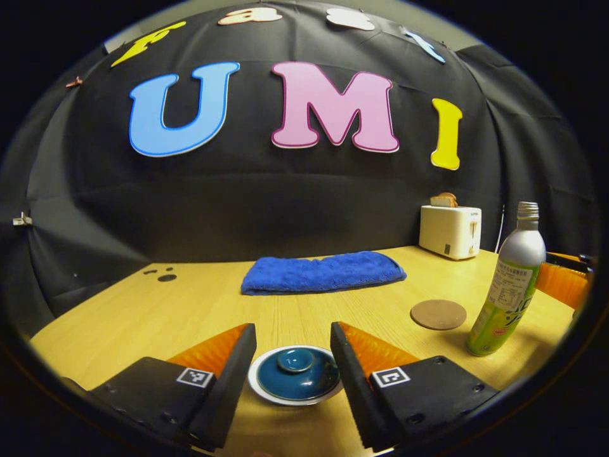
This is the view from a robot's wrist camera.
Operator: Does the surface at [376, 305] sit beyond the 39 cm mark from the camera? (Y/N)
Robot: N.
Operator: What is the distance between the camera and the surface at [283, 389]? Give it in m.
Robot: About 0.091 m.
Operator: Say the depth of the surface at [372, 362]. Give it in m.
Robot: About 0.079 m.
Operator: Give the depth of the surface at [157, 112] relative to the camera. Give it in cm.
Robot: About 34.8 cm.
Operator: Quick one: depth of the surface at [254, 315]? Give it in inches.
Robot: About 11.4 in.
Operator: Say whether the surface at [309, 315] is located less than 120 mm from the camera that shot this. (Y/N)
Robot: N.
